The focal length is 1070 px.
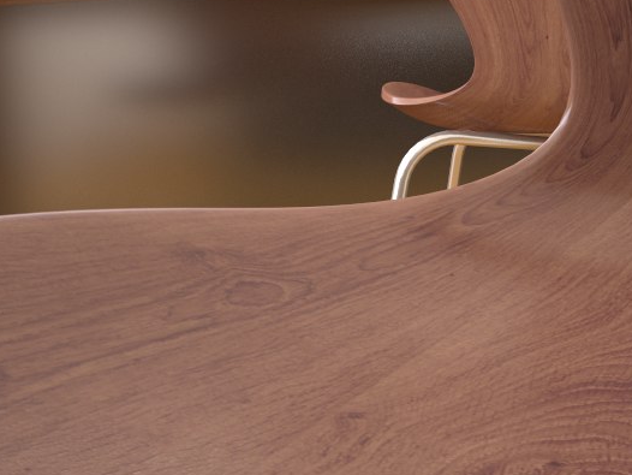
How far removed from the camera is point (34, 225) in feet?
0.67

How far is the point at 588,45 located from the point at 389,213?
0.06 meters

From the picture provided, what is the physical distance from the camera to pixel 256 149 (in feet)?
6.50

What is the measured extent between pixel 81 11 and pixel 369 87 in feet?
1.94

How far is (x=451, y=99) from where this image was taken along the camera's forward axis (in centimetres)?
88

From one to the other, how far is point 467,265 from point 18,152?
1993 millimetres

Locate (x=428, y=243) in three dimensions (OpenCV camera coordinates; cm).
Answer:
(3, 0, 25)

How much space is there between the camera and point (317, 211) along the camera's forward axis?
263mm

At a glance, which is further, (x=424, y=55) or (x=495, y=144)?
(x=424, y=55)

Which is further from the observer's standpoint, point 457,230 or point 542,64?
point 542,64

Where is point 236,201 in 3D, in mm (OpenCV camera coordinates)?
(-151, -68, 2009)

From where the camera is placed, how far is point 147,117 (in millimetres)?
2033

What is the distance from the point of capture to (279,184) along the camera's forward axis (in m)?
1.98

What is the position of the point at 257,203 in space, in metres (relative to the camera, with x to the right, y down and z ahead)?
(-0.11, -0.06, 2.00)

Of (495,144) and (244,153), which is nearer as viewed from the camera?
(495,144)

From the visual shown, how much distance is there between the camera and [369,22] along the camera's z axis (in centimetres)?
188

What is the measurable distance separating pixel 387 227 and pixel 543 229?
0.12 ft

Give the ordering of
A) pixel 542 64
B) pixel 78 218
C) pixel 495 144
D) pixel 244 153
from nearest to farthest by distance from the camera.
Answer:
pixel 78 218 < pixel 542 64 < pixel 495 144 < pixel 244 153

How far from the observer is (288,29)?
1925 mm

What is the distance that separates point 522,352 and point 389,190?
172 cm

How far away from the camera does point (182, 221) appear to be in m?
0.24

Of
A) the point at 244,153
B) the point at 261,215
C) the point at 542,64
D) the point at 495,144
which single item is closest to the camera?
the point at 261,215

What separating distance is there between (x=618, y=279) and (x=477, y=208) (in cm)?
4
